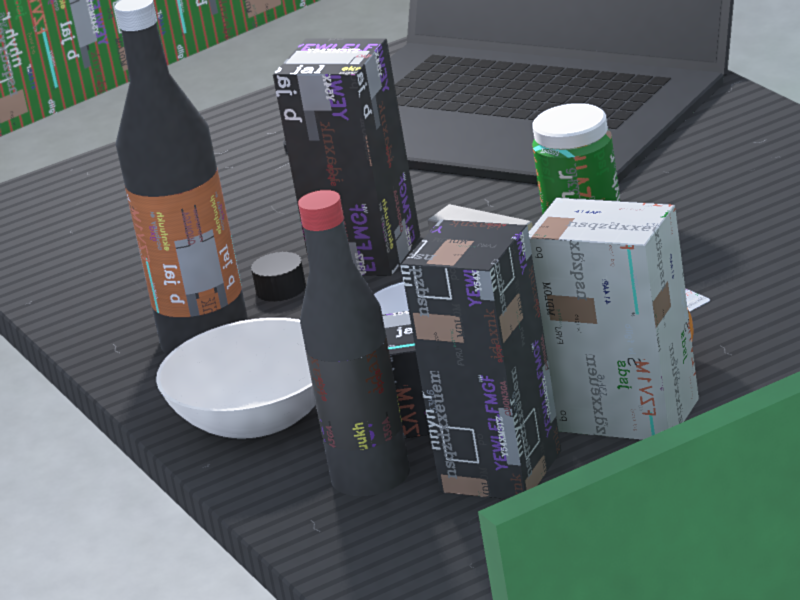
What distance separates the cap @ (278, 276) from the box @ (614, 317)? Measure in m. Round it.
0.4
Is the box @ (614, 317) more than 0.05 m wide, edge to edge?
yes
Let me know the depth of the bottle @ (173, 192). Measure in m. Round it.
2.3
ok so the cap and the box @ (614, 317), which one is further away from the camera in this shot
cap
